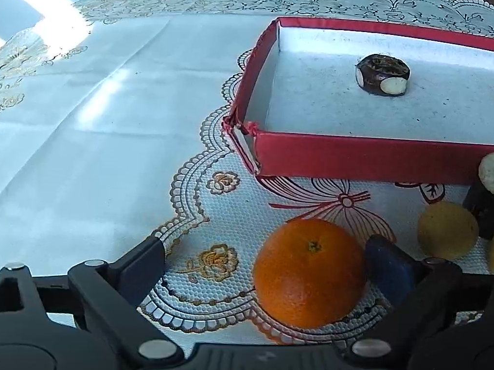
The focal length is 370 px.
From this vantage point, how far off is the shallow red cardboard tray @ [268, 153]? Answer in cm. ~18.2 centimeters
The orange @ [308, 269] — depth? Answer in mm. ~121 millimeters
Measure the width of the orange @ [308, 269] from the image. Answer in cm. ~4.2 centimeters
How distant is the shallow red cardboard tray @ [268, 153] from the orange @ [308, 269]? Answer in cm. ~7.4 centimeters
